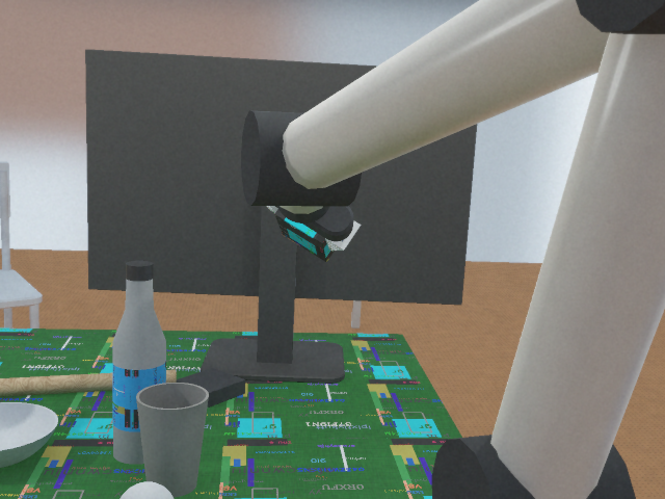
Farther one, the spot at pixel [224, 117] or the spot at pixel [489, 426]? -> The spot at pixel [489, 426]
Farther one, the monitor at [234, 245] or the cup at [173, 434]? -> The monitor
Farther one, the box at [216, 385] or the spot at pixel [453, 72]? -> The box at [216, 385]
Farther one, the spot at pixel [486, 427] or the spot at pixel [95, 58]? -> The spot at pixel [486, 427]
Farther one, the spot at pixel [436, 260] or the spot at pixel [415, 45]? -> The spot at pixel [436, 260]
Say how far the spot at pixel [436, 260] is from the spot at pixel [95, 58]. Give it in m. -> 0.595 meters
